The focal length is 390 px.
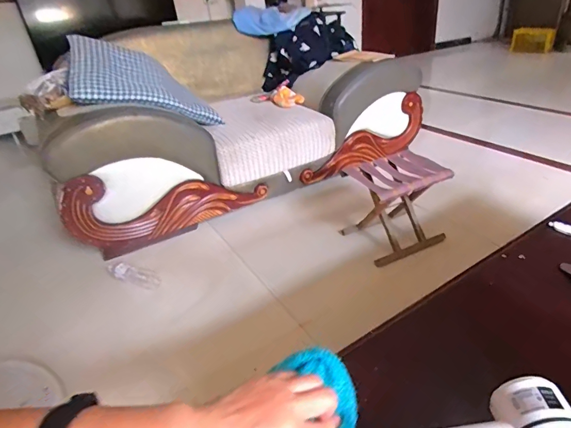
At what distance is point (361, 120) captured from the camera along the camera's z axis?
6.475 feet

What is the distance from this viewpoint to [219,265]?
1.850m

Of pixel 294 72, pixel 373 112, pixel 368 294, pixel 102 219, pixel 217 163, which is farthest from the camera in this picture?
pixel 294 72

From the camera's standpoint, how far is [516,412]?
0.999ft

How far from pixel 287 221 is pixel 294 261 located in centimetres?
20.2

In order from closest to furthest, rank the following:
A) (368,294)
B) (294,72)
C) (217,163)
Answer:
(368,294) < (217,163) < (294,72)

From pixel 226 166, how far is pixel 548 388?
59.14 inches

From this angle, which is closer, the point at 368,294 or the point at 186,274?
the point at 368,294

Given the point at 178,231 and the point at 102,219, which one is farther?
the point at 178,231

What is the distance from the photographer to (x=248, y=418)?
30.8 cm

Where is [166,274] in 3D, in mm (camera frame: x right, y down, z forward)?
(-538, 273, 1788)

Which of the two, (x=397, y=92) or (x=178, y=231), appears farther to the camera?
(x=397, y=92)

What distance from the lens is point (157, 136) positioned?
1476mm

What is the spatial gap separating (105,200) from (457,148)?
188.7 cm

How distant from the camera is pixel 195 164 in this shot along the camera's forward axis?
164.8 cm

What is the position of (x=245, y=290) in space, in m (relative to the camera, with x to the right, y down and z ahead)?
(-0.193, 0.373, 1.894)

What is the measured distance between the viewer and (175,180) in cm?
158.1

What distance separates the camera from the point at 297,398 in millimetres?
326

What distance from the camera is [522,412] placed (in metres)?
0.301

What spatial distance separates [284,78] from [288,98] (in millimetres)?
206

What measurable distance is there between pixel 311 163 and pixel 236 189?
0.404 metres

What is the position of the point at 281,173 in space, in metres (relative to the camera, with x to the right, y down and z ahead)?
(-0.015, -0.190, 1.816)

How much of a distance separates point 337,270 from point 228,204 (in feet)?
2.050
